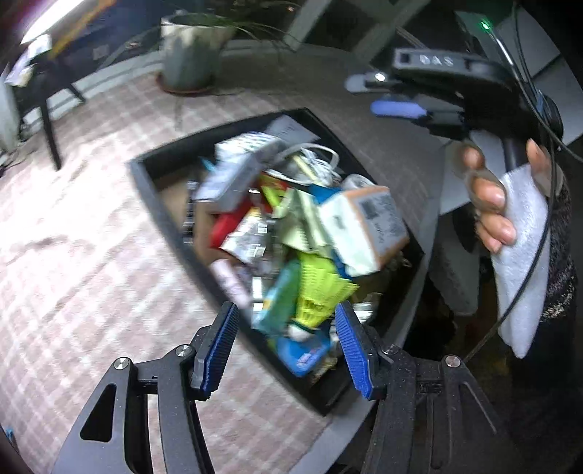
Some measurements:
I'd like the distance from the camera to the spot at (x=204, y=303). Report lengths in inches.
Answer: 9.1in
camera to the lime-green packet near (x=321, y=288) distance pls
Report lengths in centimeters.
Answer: 21.9cm
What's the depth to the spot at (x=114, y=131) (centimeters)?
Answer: 24.3cm
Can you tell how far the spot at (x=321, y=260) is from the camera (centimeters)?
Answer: 23.0cm
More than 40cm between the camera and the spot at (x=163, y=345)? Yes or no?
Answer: no
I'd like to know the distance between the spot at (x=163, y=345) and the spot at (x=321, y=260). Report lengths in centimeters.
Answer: 19.4cm
